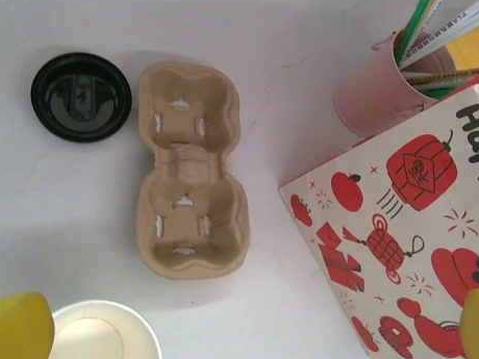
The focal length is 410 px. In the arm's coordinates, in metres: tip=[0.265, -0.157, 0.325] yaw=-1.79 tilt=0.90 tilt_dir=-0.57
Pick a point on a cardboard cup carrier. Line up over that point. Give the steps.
Cardboard cup carrier: pixel (193, 230)
Going straight down, the gripper lands at: (132, 319)
Error right in the picture: about 0.064 m
Error up in the picture: about 0.084 m
Picture right, in the arm's axes = (cos(yaw), sin(yaw)) = (cos(-1.79), sin(-1.79)) = (-0.217, -0.976)
Picture up, in the arm's axes = (-sin(yaw), cos(yaw)) = (0.976, -0.217)
Move = error right * picture right + error up * picture up = 0.064 * (-0.217, -0.976) + 0.084 * (0.976, -0.217) = (0.068, -0.081) m
New position = tip + move = (0.265, -0.157) + (0.068, -0.081) = (0.333, -0.238) m
Distance to move = sqrt(0.068^2 + (-0.081)^2) = 0.106 m
Lined up already (within 0.02 m)? 0.106 >= 0.02, so no
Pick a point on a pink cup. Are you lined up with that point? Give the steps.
Pink cup: pixel (374, 98)
Going straight down, the gripper lands at: (132, 319)
Error right in the picture: about 0.253 m
Error up in the picture: about 0.239 m
Picture right, in the arm's axes = (cos(yaw), sin(yaw)) = (cos(-1.79), sin(-1.79)) = (-0.217, -0.976)
Picture up, in the arm's axes = (-sin(yaw), cos(yaw)) = (0.976, -0.217)
Move = error right * picture right + error up * picture up = 0.253 * (-0.217, -0.976) + 0.239 * (0.976, -0.217) = (0.178, -0.299) m
New position = tip + move = (0.265, -0.157) + (0.178, -0.299) = (0.443, -0.456) m
Distance to move = sqrt(0.178^2 + (-0.299)^2) = 0.348 m
Lined up (within 0.02 m)? 0.348 >= 0.02, so no
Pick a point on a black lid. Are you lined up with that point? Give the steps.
Black lid: pixel (79, 92)
Going straight down, the gripper lands at: (132, 319)
Error right in the picture: about -0.059 m
Error up in the picture: about 0.210 m
Picture right, in the arm's axes = (cos(yaw), sin(yaw)) = (cos(-1.79), sin(-1.79)) = (-0.217, -0.976)
Picture up, in the arm's axes = (-sin(yaw), cos(yaw)) = (0.976, -0.217)
Move = error right * picture right + error up * picture up = -0.059 * (-0.217, -0.976) + 0.210 * (0.976, -0.217) = (0.218, 0.012) m
New position = tip + move = (0.265, -0.157) + (0.218, 0.012) = (0.483, -0.145) m
Distance to move = sqrt(0.218^2 + 0.012^2) = 0.218 m
Lined up (within 0.02 m)? 0.218 >= 0.02, so no
